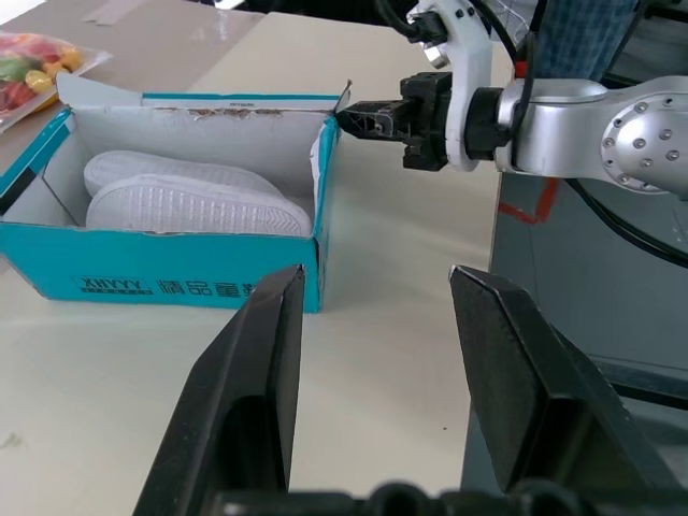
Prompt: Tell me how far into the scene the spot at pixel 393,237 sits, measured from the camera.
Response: 36.0 cm

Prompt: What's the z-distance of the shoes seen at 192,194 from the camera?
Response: 29.0 cm

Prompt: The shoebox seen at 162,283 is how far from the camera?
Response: 28.6 cm

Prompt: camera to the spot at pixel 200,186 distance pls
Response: 29.2 cm

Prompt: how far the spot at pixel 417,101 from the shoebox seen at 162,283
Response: 21.2 cm

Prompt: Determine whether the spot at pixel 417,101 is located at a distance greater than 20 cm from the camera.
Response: Yes

